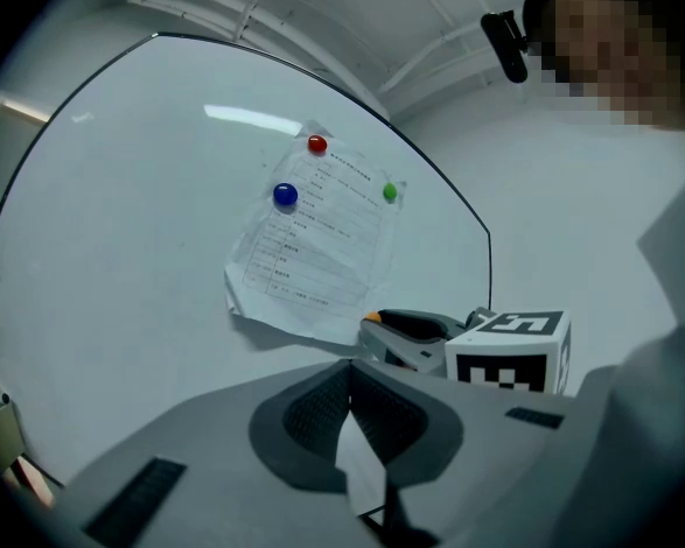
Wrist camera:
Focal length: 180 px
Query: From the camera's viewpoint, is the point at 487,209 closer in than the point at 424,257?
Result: No.
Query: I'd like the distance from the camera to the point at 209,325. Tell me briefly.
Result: I'd estimate 5.8 inches.
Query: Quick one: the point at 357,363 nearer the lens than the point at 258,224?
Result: Yes.
